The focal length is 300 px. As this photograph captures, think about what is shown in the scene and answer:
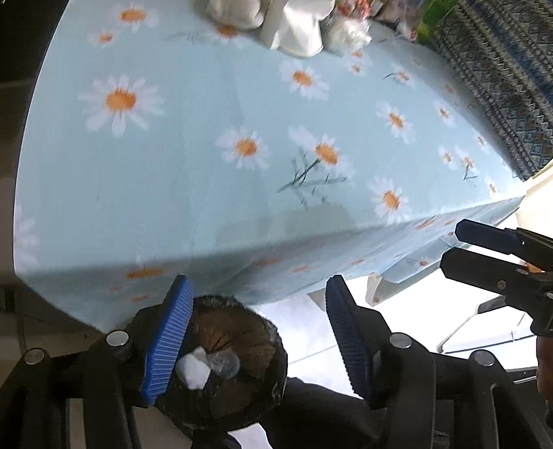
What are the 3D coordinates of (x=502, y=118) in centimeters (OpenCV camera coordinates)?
(57.3, -25.3, 55.6)

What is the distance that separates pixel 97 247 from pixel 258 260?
0.395 feet

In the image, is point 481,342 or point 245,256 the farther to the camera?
point 481,342

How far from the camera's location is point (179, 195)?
180 millimetres

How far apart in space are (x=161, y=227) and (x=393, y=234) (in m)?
0.235

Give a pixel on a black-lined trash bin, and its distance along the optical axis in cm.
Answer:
(230, 368), 54.0 cm

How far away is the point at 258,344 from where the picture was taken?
1.745 ft

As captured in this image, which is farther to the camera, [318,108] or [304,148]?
[318,108]

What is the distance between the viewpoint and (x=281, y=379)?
0.483 m

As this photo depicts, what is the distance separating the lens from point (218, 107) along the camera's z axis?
0.222 m

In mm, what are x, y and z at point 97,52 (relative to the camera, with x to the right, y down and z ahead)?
(-154, -148, 193)

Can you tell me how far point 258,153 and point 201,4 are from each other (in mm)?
232

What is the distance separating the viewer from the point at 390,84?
378mm

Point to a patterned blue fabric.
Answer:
(551, 29)

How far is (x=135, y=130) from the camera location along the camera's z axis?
18.3 centimetres

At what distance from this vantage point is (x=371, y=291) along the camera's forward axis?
104.9 cm

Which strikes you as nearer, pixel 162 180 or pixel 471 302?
pixel 162 180

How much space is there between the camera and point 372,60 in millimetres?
391

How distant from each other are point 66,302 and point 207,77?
0.223 meters
